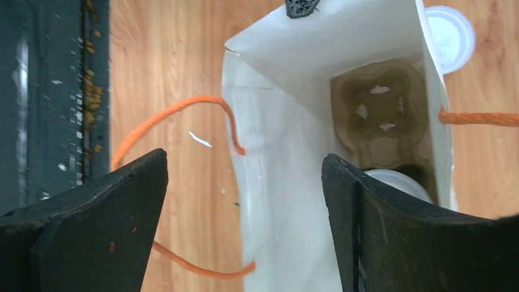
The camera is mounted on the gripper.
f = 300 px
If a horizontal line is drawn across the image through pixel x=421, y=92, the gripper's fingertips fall below it.
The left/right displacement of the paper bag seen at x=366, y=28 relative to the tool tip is 3.1in right.
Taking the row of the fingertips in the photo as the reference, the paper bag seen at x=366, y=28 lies above it.
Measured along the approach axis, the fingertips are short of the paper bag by 3.8in.
